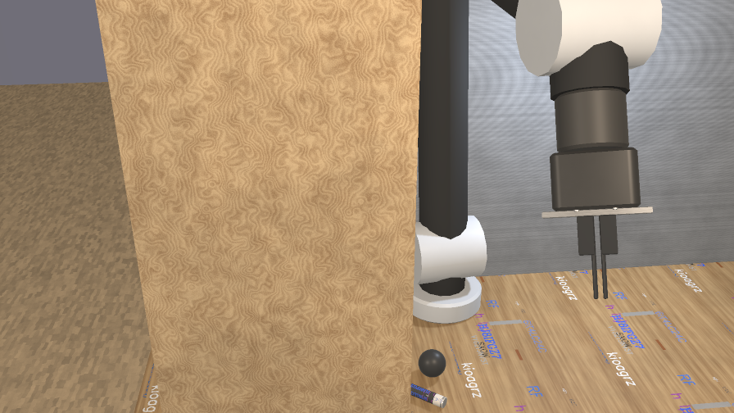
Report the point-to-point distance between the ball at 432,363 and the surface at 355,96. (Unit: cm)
About 55.2 cm.
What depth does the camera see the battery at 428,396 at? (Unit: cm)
The depth is 90.9 cm.
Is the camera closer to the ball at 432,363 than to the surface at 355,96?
No.
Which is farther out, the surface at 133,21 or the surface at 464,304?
The surface at 464,304 is more distant.
